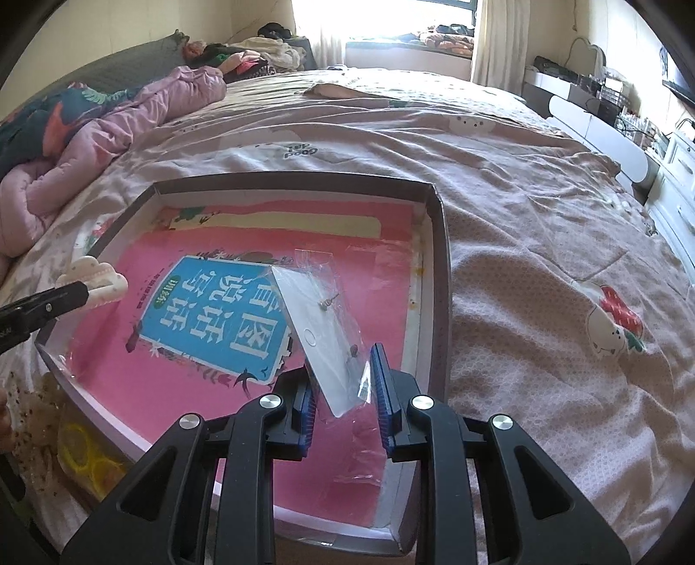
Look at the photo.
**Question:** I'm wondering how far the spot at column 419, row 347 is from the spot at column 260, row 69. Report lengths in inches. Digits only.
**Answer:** 82.1

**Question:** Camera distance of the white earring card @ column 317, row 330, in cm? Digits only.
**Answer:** 10.1

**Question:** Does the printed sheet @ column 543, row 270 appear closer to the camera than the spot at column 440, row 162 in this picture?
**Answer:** yes

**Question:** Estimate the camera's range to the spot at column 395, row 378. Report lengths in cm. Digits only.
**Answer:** 9.0

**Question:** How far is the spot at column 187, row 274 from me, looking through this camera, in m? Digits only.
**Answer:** 0.184

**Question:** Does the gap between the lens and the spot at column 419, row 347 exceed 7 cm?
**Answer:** yes

